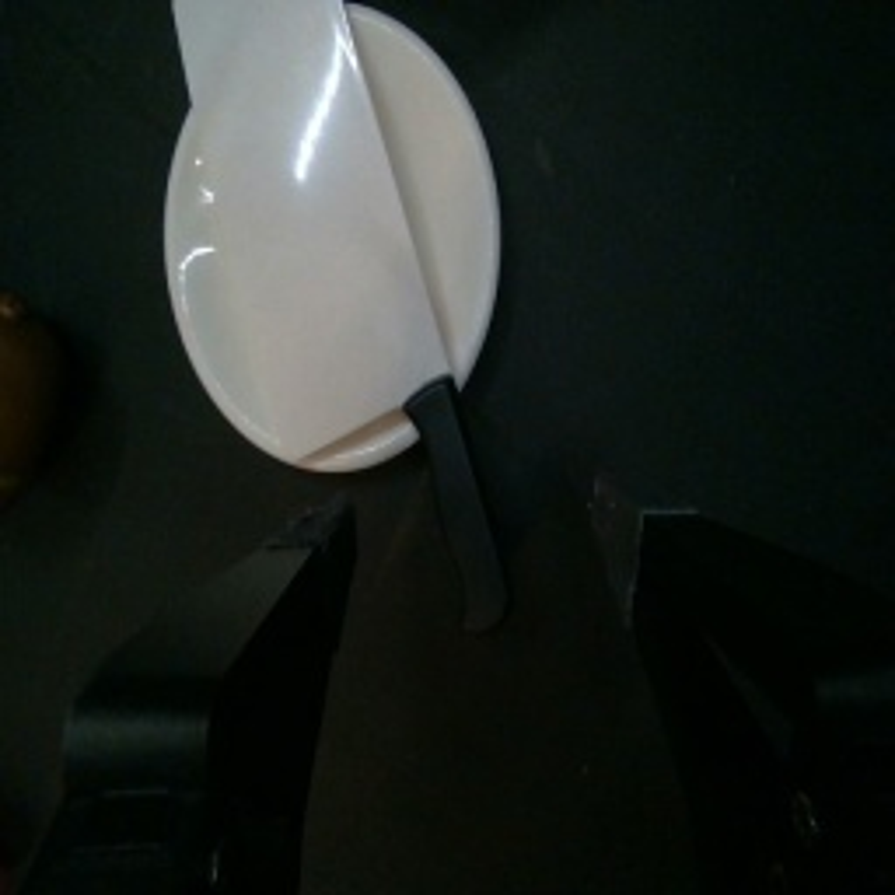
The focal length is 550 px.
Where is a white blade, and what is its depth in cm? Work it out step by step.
Pixel: (309, 159)
Edges: (169, 249), (394, 186)
Size in pixels = √((394 − 169)² + (249 − 186)²) = 234 px
True size ≈ 7.4 cm
Distance from the camera = focal length × true size ÷ size in pixels = 550 × 7.4 ÷ 234 = 17.4 cm
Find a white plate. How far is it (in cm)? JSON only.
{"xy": [228, 351], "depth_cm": 17.4}
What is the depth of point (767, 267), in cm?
16.9
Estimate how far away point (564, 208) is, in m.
0.174
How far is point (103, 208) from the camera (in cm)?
19.0
